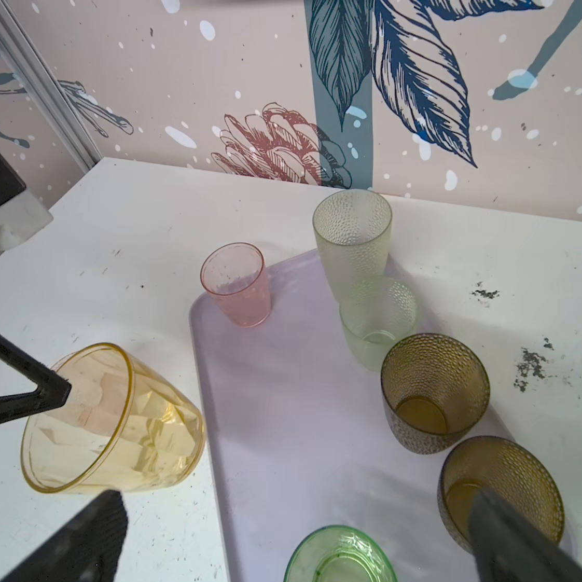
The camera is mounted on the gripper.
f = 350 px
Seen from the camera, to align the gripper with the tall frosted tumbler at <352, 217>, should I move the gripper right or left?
Right
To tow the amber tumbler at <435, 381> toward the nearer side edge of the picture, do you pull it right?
Yes
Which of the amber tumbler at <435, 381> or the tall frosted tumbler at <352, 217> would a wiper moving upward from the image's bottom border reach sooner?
The amber tumbler
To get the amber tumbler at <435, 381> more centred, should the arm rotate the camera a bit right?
Yes
